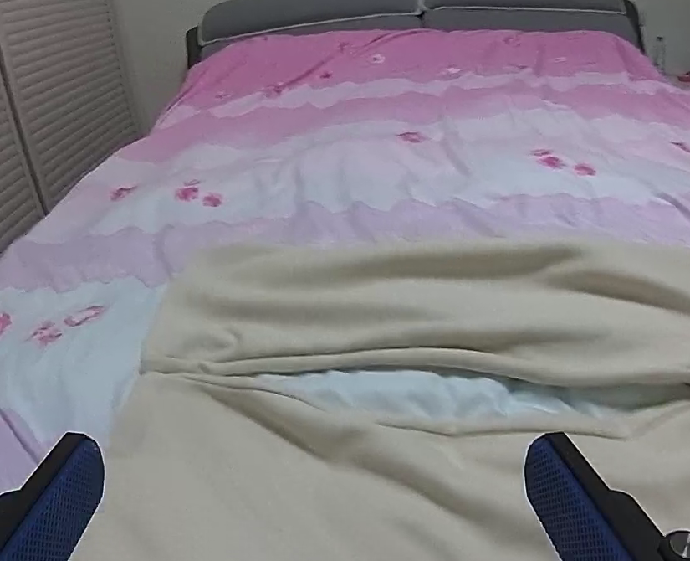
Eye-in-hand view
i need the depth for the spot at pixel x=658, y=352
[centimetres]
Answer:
41.7
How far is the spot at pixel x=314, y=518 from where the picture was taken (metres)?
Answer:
0.350
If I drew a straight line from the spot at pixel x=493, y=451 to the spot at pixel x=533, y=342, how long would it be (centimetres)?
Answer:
11.3
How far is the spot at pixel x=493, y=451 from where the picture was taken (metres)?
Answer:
0.386
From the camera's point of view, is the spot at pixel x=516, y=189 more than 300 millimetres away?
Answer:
yep
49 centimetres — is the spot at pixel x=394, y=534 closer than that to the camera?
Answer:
yep
